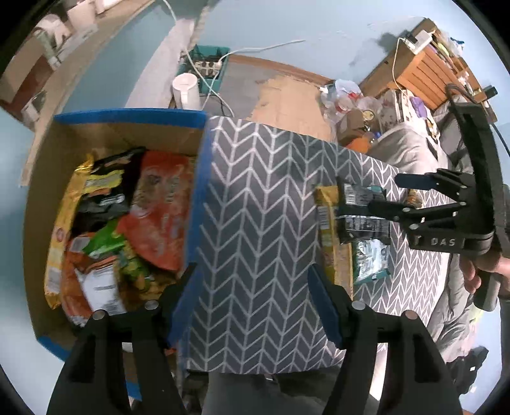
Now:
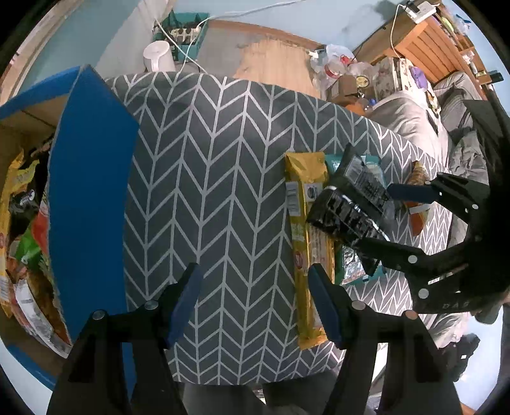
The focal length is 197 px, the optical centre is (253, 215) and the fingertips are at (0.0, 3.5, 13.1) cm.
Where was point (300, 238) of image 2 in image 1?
[329, 244]
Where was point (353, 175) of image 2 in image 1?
[363, 201]
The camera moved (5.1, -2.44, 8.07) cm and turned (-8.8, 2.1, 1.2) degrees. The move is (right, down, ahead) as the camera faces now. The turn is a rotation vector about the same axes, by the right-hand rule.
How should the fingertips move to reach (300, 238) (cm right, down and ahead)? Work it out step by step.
Same point in image 1: (329, 244)
Lens distortion: small
With the camera's turn undone = (329, 244) rotated by (8.8, -2.1, -1.2) degrees = (320, 212)
Shift in y = 212 - 238 = -26 px
Pixels from centre = 212 - 215 = -3 px
Depth = (focal length · move down - pixels from centre · move ahead) / shift = (197 · (-2.44) - (-3) · 8.07) / (-26) = (-480.68 - (-24.21)) / (-26) = -456.47 / (-26) = 17.6 cm
Right of the camera = (x - centre x) · depth / focal length = (300 - 253) · 17.6 / 197 = 4.2 cm
Down from the camera = (y - centre y) · depth / focal length = (238 - 215) · 17.6 / 197 = 2.1 cm
From the fingertips = (right, down, depth) - fingertips = (4.2, 2.1, 17.6) - (0.0, 3.5, 13.1) = (4.2, -1.4, 4.5) cm
Between the fingers? no
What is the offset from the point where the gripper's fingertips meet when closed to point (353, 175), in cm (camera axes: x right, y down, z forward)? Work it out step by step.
Same point in image 1: (363, 201)
Lens distortion: too large to triangulate
Estimated depth ≈ 15.4 cm
Right of the camera ≈ 8.8 cm
Down from the camera ≈ -3.6 cm
From the fingertips = (right, down, depth) - fingertips = (8.8, -3.6, 15.4) - (0.0, 3.5, 13.1) = (8.8, -7.1, 2.3) cm
Between the fingers? no
